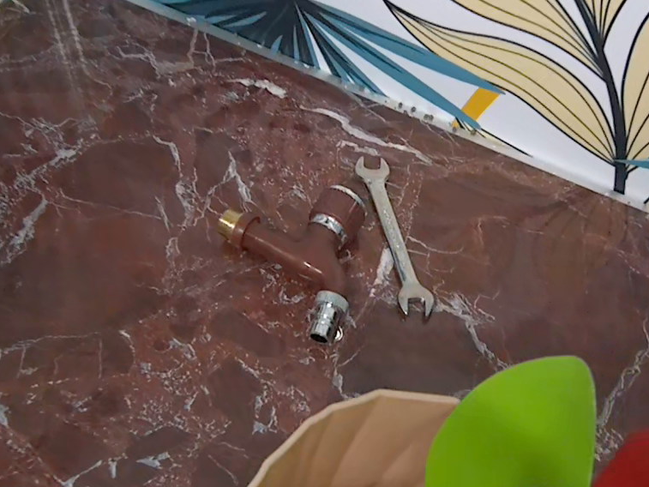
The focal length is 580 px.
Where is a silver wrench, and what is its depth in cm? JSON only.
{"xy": [393, 232], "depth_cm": 45.0}
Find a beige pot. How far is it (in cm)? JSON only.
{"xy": [333, 439], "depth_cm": 25.4}
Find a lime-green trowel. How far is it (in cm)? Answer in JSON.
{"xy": [512, 457], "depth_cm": 22.3}
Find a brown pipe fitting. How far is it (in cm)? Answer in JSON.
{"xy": [297, 251], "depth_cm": 41.0}
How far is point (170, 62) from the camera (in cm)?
56.0
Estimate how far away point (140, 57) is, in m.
0.560
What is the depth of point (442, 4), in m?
0.508
